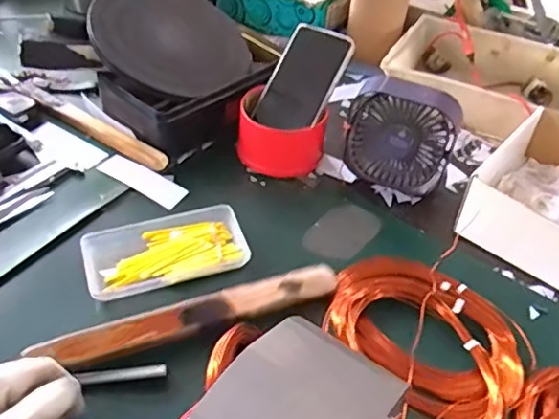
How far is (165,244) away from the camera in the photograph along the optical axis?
0.577 meters

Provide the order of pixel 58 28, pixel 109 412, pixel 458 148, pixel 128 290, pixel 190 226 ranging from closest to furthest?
pixel 109 412
pixel 128 290
pixel 190 226
pixel 58 28
pixel 458 148

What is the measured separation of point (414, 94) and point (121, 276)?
360 mm

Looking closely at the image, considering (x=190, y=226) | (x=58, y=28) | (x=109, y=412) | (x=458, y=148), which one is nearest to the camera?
(x=109, y=412)

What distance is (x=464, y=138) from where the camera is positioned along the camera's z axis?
736 millimetres

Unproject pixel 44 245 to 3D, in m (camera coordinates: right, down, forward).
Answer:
(-0.239, 0.036, 0.584)

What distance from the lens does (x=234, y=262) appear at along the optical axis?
569 mm

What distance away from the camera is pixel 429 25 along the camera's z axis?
862 mm

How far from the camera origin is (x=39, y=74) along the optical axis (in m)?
0.786

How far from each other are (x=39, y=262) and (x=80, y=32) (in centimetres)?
27.5

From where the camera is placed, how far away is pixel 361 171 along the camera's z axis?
0.660m

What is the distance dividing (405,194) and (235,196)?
0.195 m

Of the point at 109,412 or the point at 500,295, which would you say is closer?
the point at 109,412

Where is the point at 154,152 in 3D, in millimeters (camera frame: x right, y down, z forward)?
(-145, -66, 670)

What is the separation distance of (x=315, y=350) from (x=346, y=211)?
36.6 centimetres

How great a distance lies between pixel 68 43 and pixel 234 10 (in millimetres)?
360

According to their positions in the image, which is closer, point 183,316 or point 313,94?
point 183,316

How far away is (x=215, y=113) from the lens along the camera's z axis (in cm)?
69.2

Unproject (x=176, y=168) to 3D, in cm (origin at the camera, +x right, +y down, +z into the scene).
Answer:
(-12.2, -4.8, 68.0)

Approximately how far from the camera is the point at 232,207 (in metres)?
0.628

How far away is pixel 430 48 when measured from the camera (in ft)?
2.743

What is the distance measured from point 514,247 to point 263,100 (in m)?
0.329

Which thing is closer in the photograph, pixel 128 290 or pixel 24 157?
pixel 128 290
